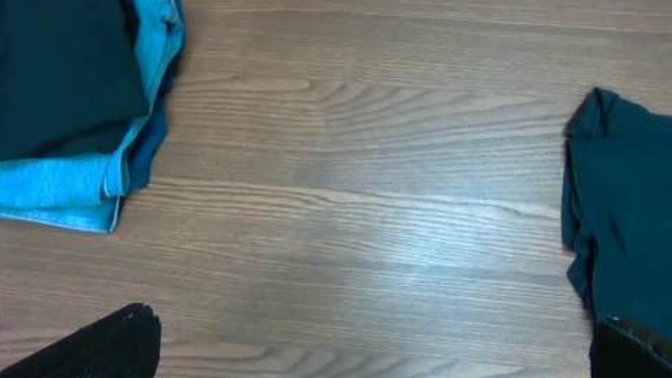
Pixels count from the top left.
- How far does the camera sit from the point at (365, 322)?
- 46.6 centimetres
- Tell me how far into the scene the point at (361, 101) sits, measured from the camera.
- 51.1 centimetres
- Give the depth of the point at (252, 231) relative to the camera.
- 49.3 centimetres
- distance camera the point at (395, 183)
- 49.0 centimetres
